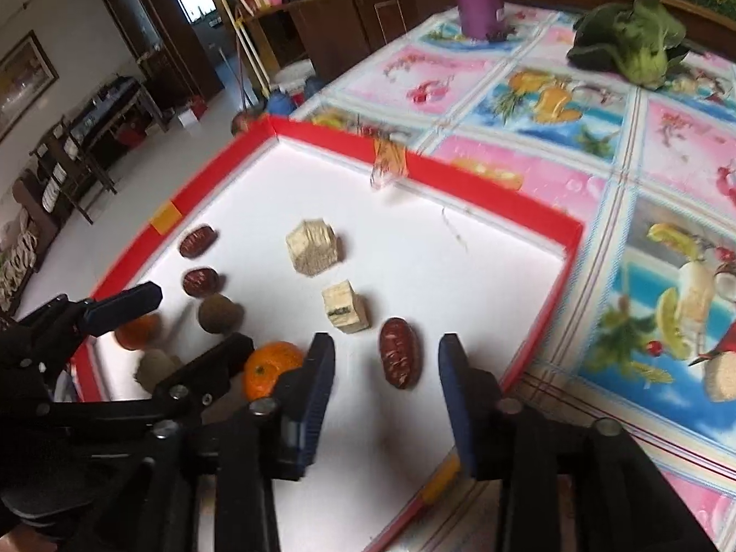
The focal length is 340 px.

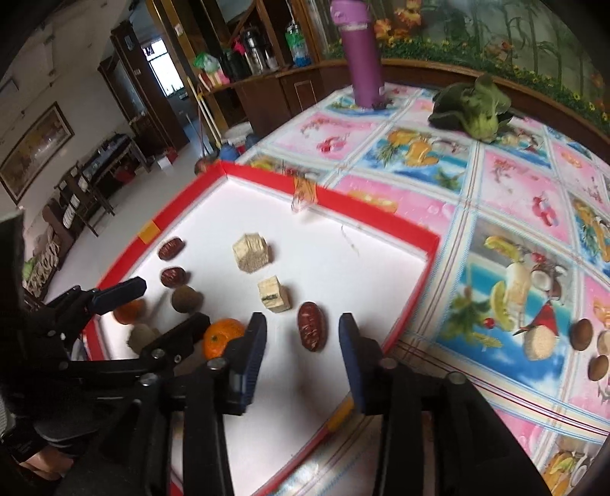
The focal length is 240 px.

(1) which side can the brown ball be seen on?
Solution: Left
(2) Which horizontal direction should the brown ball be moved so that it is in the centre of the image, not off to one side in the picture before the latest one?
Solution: Right
